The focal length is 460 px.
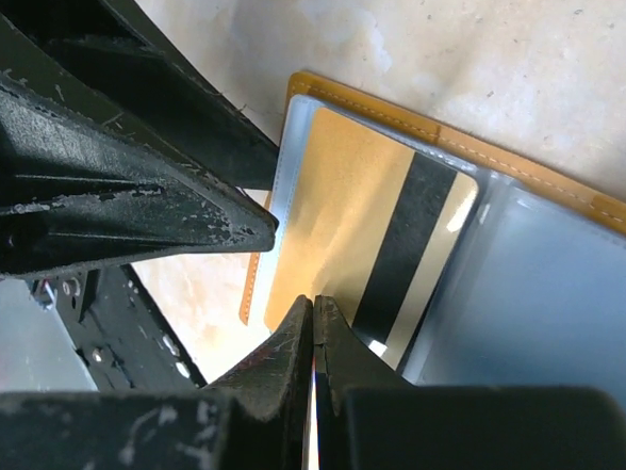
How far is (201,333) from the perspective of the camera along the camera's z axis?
0.769ft

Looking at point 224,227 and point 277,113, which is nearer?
point 224,227

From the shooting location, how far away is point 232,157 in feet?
0.517

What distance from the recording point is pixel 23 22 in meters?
0.132

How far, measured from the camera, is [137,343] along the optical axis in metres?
0.286

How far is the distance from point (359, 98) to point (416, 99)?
0.78 inches

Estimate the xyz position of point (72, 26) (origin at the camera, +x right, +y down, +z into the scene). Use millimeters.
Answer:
(-68, -59, 132)

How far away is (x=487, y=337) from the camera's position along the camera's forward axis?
11.9 cm

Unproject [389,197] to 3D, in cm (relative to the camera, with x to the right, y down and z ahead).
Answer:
(2.1, -1.0, 12.8)

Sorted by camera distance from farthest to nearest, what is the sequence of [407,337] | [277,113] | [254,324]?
[254,324], [277,113], [407,337]

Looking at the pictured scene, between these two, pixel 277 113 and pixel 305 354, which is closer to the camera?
pixel 305 354

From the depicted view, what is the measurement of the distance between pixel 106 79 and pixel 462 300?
12.3 centimetres

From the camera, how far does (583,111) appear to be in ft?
0.327

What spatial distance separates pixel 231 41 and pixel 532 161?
12.3 cm

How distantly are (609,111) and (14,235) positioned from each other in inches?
6.21

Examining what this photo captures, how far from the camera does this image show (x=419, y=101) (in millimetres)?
127

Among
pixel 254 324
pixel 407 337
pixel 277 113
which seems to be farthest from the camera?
pixel 254 324

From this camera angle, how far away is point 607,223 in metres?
0.099

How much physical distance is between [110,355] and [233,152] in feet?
0.708

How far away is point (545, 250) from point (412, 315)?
0.136 feet

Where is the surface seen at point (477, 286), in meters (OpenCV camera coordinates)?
(0.043, 0.013, 0.119)

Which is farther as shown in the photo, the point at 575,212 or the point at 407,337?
the point at 407,337

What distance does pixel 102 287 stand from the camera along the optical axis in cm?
30.8
